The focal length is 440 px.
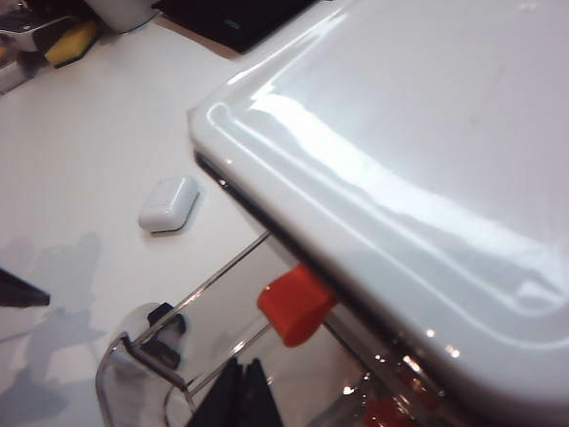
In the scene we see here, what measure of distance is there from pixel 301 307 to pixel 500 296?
0.179 feet

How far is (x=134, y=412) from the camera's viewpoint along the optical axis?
0.879 ft

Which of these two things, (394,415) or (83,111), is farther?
(83,111)

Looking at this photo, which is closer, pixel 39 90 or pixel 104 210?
pixel 104 210

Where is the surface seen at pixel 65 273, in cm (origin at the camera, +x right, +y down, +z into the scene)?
(-19.4, 5.3, 39.5)

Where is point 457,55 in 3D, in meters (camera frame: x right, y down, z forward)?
(0.043, -0.039, 0.109)

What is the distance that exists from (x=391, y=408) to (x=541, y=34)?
16.9cm

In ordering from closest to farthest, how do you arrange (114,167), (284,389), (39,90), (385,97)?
1. (385,97)
2. (284,389)
3. (114,167)
4. (39,90)

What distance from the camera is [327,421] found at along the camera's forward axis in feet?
0.73

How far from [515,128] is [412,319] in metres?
0.05

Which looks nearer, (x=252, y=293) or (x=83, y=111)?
(x=252, y=293)

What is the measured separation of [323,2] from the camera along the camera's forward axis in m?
0.56

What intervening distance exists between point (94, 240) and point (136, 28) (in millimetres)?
569

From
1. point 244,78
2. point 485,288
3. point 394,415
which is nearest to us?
point 485,288

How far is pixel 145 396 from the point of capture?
0.27 meters

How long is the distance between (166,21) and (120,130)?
1.067 ft

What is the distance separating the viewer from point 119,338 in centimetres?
30.2

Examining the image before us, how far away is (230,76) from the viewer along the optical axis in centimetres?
53.0

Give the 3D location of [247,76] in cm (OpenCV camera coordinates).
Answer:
(-1.2, -4.5, 14.3)

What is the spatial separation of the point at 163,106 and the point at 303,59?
1.477 ft

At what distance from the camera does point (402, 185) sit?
8.8cm

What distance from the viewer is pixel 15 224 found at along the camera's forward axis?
0.49 meters

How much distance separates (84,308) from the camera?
1.158 feet
